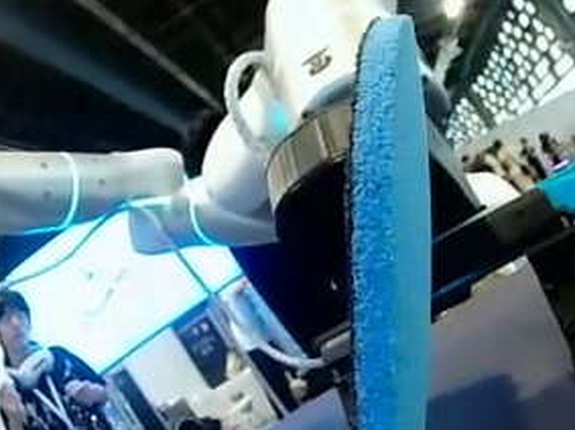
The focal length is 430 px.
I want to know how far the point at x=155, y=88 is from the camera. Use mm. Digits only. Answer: 6060
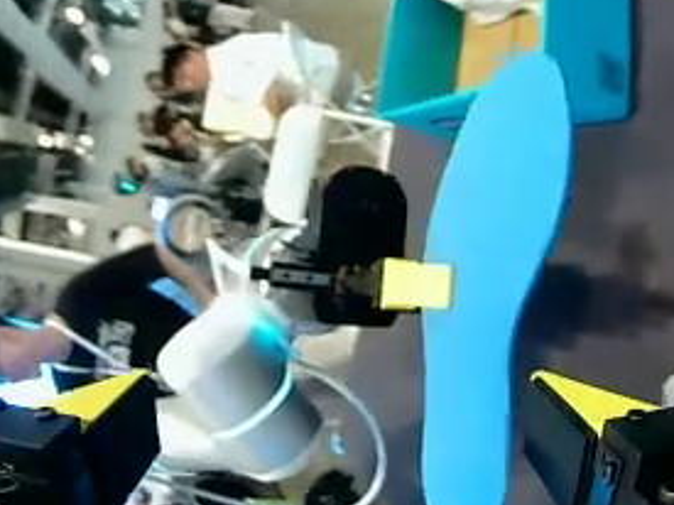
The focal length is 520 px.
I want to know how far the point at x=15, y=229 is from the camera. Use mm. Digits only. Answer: 6373
